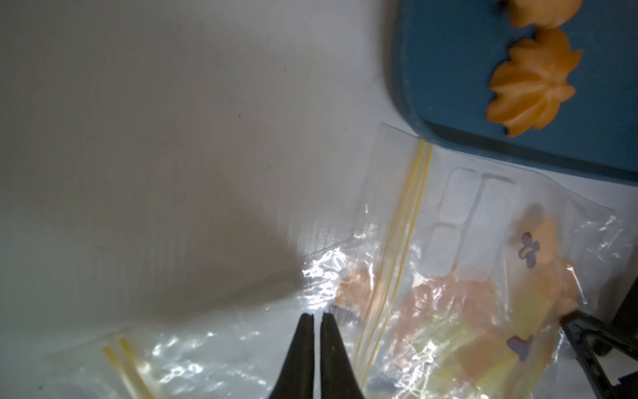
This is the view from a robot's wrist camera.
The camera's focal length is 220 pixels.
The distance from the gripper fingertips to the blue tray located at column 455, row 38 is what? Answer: Approx. 12.6 cm
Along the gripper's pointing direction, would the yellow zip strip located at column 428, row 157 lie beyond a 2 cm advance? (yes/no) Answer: Yes
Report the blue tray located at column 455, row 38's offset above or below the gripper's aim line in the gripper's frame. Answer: Up 10.2 cm
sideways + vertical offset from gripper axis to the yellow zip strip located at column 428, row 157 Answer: Right 5.3 cm and up 5.6 cm
